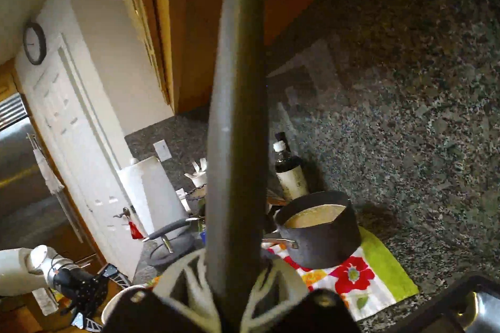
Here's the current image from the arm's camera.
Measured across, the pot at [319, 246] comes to 6.2 inches.
